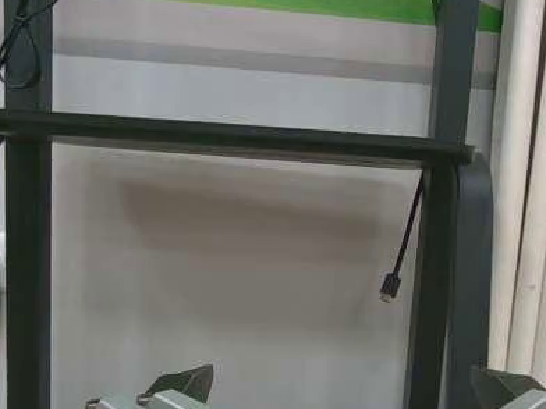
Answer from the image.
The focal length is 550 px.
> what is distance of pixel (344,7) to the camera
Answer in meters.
About 0.807 m.
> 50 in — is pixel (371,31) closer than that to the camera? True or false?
true
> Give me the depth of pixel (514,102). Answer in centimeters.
Roughly 69.1 cm from the viewpoint.
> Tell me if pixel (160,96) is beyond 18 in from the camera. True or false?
true
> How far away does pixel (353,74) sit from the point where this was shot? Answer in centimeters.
About 81.3 cm from the camera.
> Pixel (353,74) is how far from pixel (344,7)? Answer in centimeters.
Best guess: 9.5 cm.
